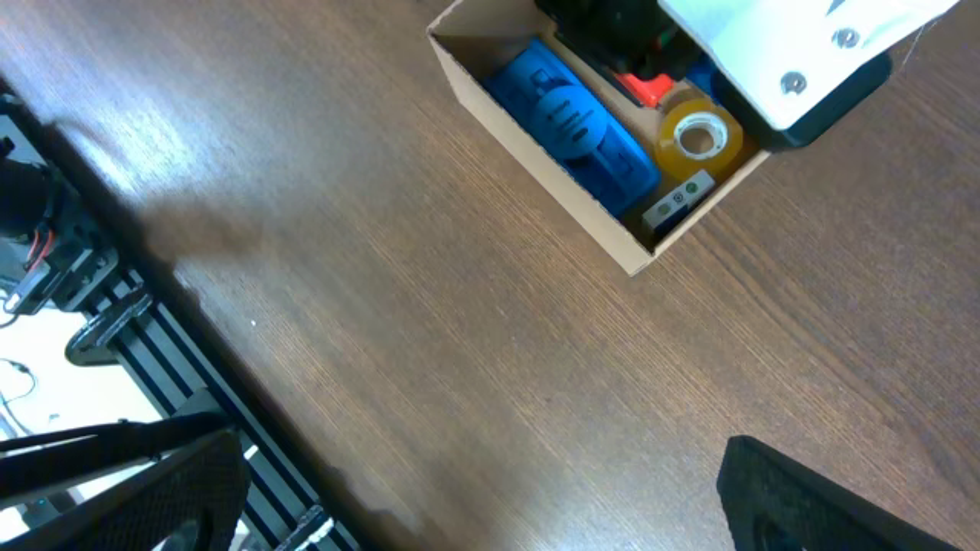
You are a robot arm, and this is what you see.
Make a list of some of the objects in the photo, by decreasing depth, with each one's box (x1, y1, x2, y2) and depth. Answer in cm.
1. blue plastic tool: [485, 38, 660, 217], 37.4 cm
2. yellow tape roll: [654, 98, 743, 182], 36.4 cm
3. cardboard box: [427, 0, 769, 276], 33.4 cm

